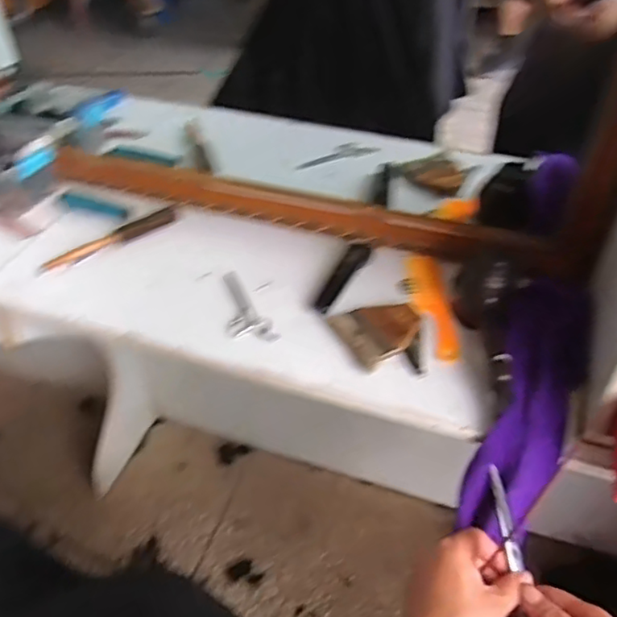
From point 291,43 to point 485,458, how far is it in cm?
144.8

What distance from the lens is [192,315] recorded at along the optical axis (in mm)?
950

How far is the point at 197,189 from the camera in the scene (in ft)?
3.749

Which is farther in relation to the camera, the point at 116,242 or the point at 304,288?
the point at 116,242

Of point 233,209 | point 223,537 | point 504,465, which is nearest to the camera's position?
point 504,465

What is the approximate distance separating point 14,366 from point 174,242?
0.884 m

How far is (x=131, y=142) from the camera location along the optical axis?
4.285 feet

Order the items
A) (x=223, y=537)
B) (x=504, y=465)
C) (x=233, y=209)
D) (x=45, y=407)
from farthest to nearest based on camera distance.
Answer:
(x=45, y=407) > (x=223, y=537) > (x=233, y=209) > (x=504, y=465)

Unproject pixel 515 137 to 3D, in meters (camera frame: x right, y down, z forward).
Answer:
(0.608, -0.501, 1.770)

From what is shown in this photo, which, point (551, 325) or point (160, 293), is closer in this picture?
point (551, 325)

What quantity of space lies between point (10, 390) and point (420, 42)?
1.478m

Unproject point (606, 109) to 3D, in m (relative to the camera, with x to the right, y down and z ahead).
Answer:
(0.414, -0.276, 0.841)

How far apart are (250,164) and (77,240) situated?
1.356 ft

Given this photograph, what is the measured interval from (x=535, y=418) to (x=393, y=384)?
0.608ft

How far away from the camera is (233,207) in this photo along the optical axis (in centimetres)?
113.4

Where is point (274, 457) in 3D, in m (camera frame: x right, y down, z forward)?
(-0.088, 0.380, 1.545)

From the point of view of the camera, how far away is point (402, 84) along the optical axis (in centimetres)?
167.8

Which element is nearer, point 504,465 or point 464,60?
point 504,465

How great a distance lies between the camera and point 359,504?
4.958ft

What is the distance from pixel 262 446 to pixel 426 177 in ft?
2.700

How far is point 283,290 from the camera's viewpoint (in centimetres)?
95.9

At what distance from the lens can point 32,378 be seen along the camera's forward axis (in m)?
1.676

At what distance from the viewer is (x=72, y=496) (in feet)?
4.924
